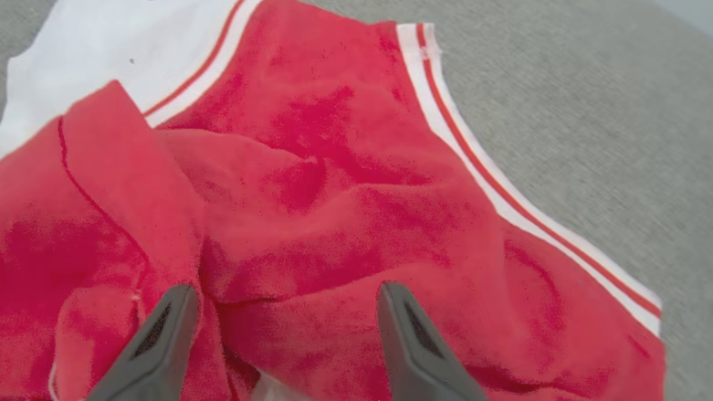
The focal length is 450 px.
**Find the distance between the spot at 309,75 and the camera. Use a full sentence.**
The range from the camera to the spot at 309,75 is 0.216 m.

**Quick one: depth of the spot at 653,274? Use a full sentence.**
The depth of the spot at 653,274 is 0.209 m.

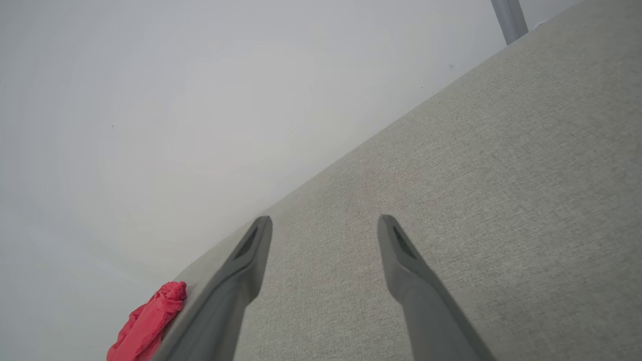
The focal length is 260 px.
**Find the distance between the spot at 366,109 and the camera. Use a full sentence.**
The range from the camera to the spot at 366,109 is 0.561 m.

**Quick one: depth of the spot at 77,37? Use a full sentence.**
The depth of the spot at 77,37 is 0.470 m.

